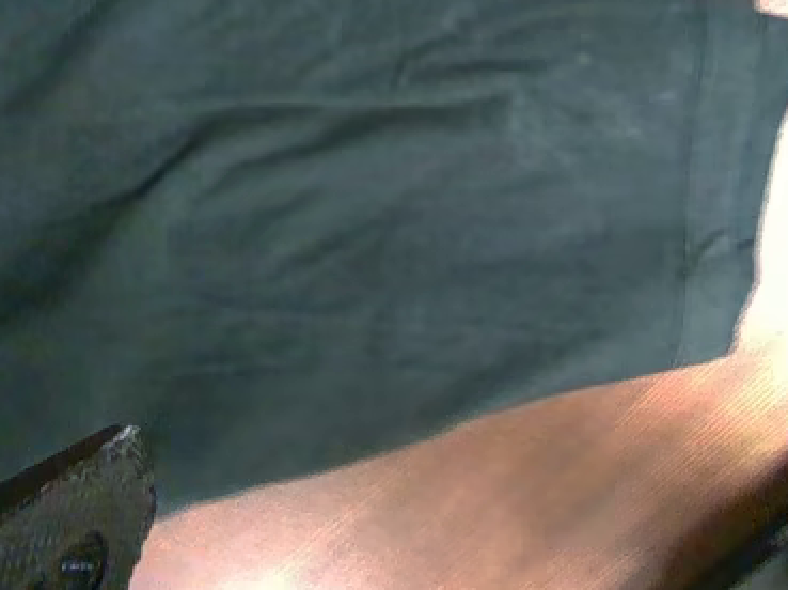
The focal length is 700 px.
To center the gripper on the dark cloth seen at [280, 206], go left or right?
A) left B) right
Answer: A) left
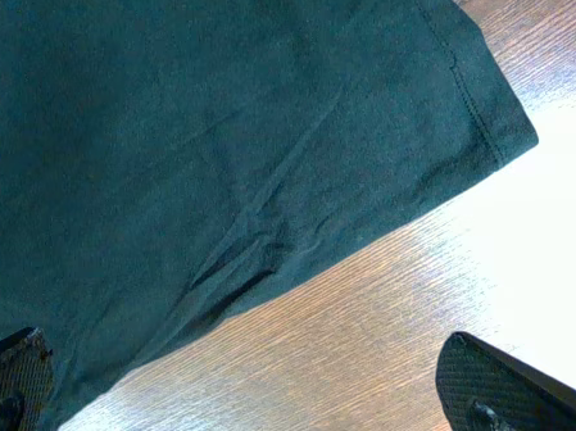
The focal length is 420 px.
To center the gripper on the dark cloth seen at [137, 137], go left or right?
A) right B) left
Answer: B) left
